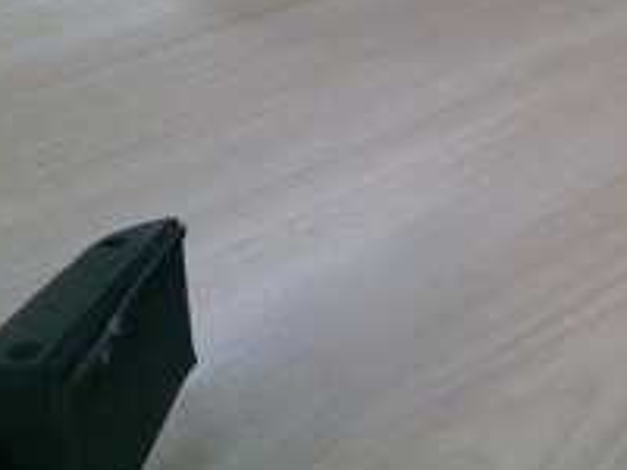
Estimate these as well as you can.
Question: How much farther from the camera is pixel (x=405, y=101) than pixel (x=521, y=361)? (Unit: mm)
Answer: 25 mm

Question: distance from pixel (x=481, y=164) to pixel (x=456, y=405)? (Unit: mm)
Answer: 61 mm

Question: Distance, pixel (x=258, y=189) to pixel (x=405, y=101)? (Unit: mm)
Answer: 46 mm

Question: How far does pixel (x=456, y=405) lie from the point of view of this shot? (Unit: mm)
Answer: 141 mm

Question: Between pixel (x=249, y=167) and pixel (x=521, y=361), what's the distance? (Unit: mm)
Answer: 75 mm

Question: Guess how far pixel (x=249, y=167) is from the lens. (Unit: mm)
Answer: 157 mm

